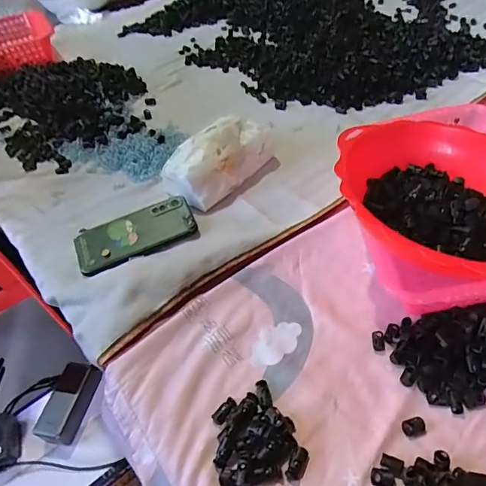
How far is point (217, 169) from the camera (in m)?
0.61
